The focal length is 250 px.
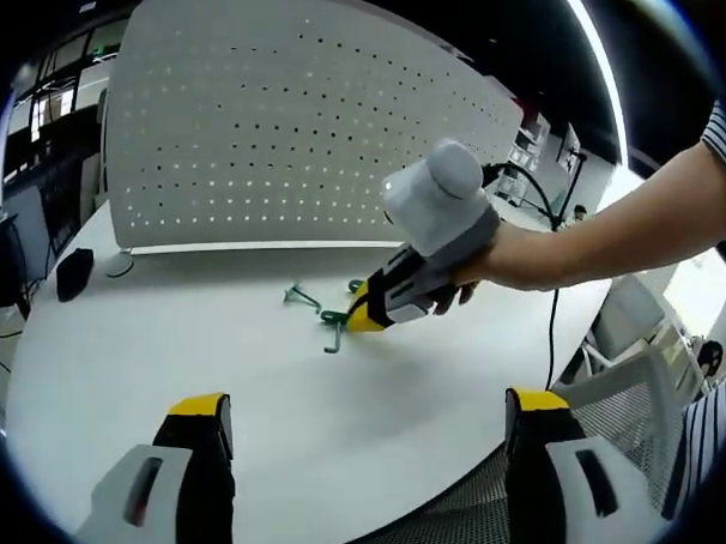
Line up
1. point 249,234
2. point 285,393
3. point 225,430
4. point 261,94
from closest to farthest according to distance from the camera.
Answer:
point 225,430 < point 285,393 < point 261,94 < point 249,234

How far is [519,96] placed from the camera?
9.713ft

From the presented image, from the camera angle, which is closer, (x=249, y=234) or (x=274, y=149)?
(x=274, y=149)

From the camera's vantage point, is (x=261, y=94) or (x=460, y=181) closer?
(x=460, y=181)

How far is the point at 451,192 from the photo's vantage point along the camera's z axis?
0.464 ft

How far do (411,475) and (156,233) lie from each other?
1.365 feet

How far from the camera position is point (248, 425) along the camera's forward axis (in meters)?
0.159

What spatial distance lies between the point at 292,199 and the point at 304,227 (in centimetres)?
5.1

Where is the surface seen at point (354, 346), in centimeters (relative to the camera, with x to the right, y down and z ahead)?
(-1.0, 7.9, 26.0)

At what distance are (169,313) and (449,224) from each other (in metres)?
0.287

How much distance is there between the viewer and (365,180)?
0.373 meters

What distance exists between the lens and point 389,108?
1.021 ft

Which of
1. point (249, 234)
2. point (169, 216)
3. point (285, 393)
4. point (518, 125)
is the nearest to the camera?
point (285, 393)

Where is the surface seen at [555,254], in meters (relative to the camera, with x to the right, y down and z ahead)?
(0.136, -0.013, 0.142)

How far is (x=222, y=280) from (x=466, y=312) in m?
0.349

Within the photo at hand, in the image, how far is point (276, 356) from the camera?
0.224m

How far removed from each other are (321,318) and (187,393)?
163mm

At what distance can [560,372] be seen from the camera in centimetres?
28.9

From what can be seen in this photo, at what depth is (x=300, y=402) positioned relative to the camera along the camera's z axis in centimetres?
19.2

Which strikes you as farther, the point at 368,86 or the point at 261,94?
the point at 368,86

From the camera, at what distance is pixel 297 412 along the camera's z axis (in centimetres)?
18.3

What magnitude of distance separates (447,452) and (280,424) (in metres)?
0.147

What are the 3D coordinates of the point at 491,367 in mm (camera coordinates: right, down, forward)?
(164, 121, 277)
